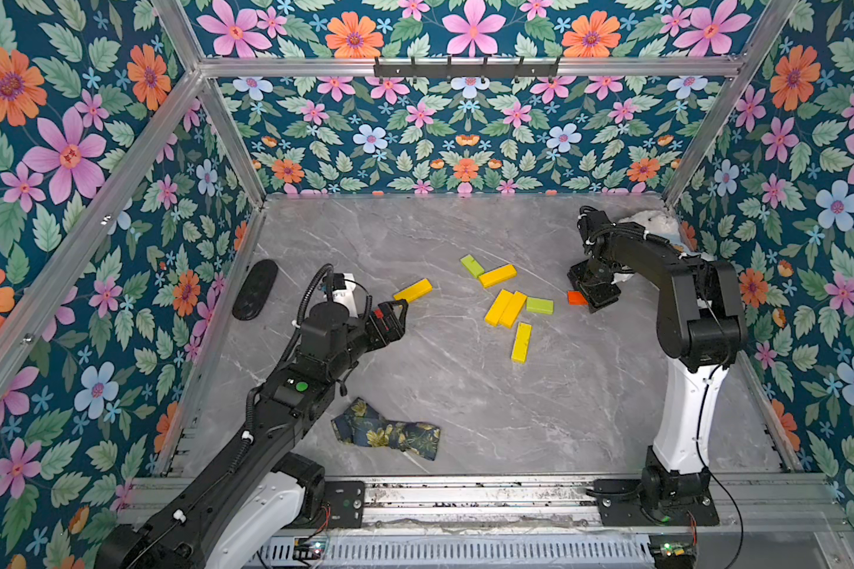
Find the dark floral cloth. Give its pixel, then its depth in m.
(360, 423), 0.807 m
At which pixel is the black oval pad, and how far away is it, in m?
(259, 276), 1.019 m
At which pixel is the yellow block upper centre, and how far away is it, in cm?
(505, 273), 105.6 cm
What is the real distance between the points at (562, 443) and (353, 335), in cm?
45.6
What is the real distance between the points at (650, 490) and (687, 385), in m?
0.209
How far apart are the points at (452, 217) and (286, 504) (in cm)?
75.9
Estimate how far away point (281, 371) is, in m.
0.618
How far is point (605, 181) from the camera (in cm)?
123.9
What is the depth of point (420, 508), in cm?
75.7
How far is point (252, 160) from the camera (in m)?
1.172
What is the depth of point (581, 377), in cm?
90.0
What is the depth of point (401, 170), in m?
1.197
